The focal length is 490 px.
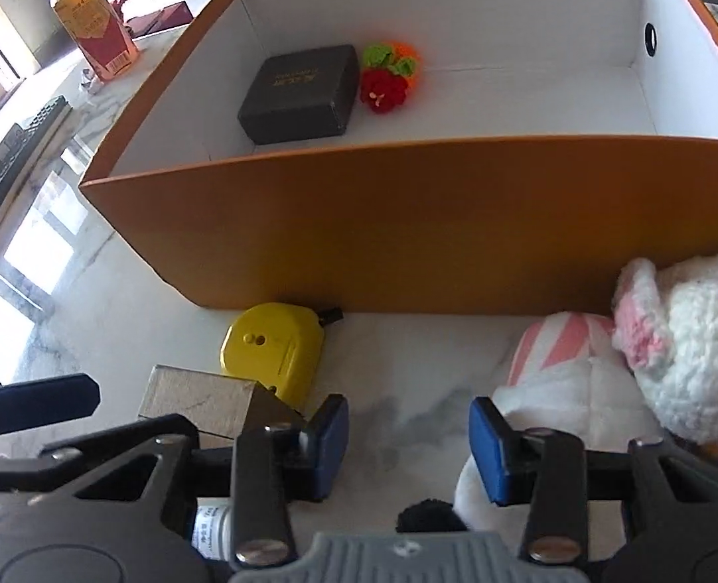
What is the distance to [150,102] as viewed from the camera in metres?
0.252

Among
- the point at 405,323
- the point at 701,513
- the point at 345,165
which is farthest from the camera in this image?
the point at 405,323

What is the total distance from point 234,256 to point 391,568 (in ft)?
0.628

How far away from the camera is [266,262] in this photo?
0.228 metres

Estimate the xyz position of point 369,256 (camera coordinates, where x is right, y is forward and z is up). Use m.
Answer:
(0.004, 0.209, 0.015)

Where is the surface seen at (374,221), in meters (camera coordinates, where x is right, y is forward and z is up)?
(0.006, 0.188, 0.027)

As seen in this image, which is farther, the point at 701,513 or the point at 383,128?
the point at 383,128

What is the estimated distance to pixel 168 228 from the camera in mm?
219

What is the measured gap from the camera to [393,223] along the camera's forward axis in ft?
0.613

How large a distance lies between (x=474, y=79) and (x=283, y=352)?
0.246m

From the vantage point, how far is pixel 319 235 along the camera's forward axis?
203 millimetres

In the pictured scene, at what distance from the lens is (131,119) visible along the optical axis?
9.39 inches

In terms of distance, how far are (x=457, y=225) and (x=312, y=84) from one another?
0.653 ft

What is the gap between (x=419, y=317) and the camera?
0.802ft

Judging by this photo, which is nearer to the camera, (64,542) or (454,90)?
(64,542)

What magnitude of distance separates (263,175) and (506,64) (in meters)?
0.248

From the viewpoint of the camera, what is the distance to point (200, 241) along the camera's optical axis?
223 mm

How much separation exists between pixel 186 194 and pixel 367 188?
7.9 centimetres

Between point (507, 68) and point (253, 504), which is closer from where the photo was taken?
point (253, 504)

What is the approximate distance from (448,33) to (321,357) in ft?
0.829

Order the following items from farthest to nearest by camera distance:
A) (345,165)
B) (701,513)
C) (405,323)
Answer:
1. (405,323)
2. (345,165)
3. (701,513)

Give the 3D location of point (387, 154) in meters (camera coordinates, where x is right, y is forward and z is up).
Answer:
(0.009, 0.158, 0.045)

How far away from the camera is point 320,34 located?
1.134ft
